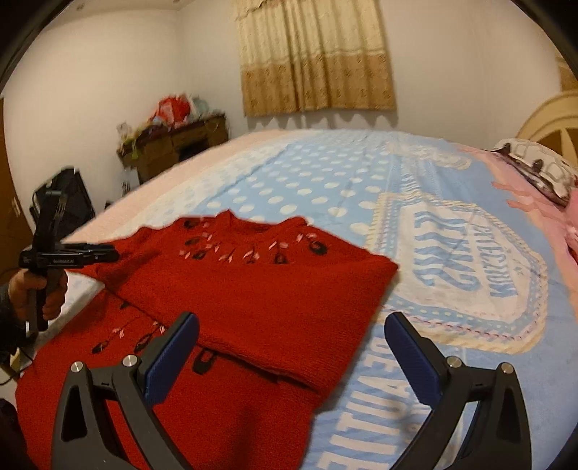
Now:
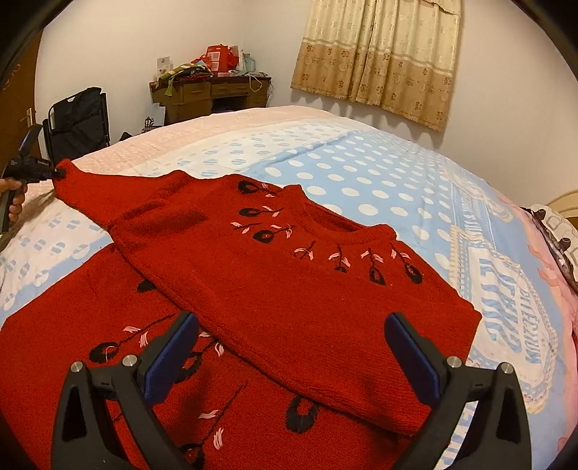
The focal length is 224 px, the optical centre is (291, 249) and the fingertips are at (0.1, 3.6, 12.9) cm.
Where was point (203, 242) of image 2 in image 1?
[157, 269]
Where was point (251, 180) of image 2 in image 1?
[192, 219]
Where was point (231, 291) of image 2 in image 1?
[172, 297]
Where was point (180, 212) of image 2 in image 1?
[144, 254]
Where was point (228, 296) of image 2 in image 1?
[170, 300]
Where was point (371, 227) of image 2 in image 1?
[282, 222]
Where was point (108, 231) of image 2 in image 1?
[100, 280]
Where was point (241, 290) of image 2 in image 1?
[178, 294]
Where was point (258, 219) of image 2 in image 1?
[196, 245]
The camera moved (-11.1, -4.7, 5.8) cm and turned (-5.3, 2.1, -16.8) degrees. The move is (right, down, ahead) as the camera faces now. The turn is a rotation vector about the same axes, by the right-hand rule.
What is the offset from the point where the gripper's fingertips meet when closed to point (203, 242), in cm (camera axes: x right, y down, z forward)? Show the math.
Same point in image 1: (157, 269)
Lens distortion: too large to triangulate
Depth ≈ 21.9 cm
Right of the camera ≈ -9.1 cm
Down from the camera ≈ -0.7 cm
From the fingertips = (right, down, depth) - fingertips = (-9.1, -0.7, 21.9) - (0.1, 3.6, 12.9) = (-9.2, -4.3, 9.0) cm
Between the fingers? no
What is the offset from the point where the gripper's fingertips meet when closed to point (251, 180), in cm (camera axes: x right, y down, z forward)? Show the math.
Same point in image 1: (192, 219)
Lens distortion: too large to triangulate
Depth ≈ 31.3 cm
Right of the camera ≈ -5.8 cm
Down from the camera ≈ -10.0 cm
From the fingertips = (right, down, depth) - fingertips = (-5.8, -10.0, 31.3) - (0.1, 3.6, 12.9) = (-5.9, -13.6, 18.4) cm
Between the fingers? no
